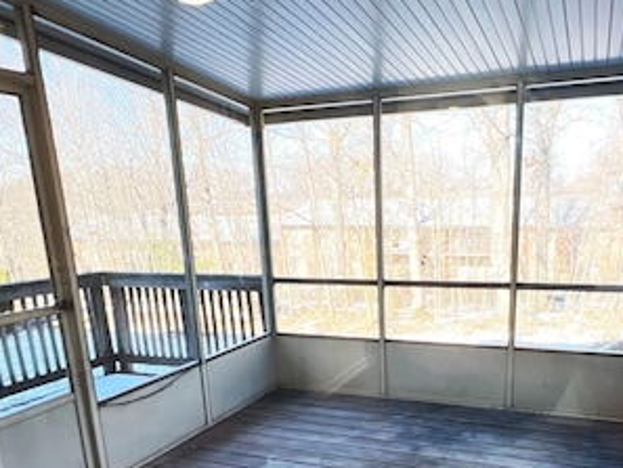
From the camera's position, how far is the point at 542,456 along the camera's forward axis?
2.99 meters

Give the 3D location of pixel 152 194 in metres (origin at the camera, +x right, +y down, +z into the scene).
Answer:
(-0.96, -0.20, 3.78)

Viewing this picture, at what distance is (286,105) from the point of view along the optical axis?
15.6ft

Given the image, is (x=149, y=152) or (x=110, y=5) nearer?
(x=110, y=5)

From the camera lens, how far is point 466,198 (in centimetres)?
409

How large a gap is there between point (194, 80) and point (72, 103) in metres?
1.05

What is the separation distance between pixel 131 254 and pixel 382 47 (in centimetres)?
201

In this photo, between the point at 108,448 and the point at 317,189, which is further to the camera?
the point at 317,189

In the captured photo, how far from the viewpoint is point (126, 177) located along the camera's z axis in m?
3.61

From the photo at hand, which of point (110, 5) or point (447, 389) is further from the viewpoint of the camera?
point (447, 389)

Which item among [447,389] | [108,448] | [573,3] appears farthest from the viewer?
[447,389]

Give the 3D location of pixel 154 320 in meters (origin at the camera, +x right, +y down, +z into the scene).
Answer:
(-1.02, 0.63, 3.82)

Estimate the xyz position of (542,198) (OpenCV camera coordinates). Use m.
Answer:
(1.74, -0.26, 3.80)

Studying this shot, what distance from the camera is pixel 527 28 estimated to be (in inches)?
117

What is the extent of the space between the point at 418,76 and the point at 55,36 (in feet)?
7.17

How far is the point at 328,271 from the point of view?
469 centimetres

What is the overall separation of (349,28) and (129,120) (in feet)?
4.81

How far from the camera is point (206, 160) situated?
14.0 ft

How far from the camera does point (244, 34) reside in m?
3.32

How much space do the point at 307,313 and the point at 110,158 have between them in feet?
6.72

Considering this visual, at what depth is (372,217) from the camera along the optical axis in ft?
14.6

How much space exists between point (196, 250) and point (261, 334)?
1.14 m

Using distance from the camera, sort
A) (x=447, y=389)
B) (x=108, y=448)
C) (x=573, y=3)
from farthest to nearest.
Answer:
(x=447, y=389) > (x=108, y=448) > (x=573, y=3)
